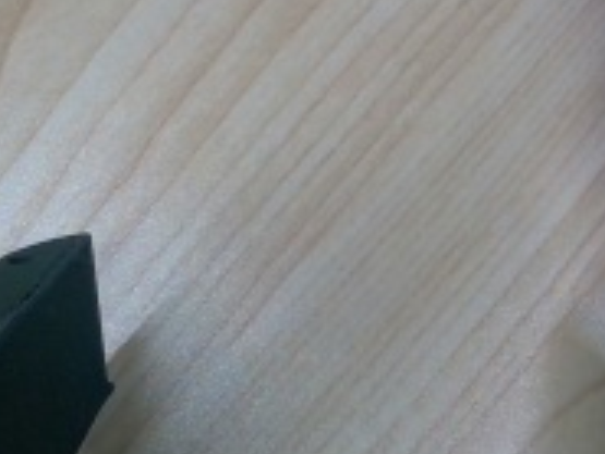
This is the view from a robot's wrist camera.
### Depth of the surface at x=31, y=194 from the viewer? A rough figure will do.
12 cm.

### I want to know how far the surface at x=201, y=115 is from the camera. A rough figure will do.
13 cm.

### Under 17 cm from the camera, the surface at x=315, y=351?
Yes.

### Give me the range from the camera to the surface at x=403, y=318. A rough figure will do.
11 cm.

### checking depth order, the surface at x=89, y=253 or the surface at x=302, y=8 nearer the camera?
The surface at x=89, y=253.

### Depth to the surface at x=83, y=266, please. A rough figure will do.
8 cm.

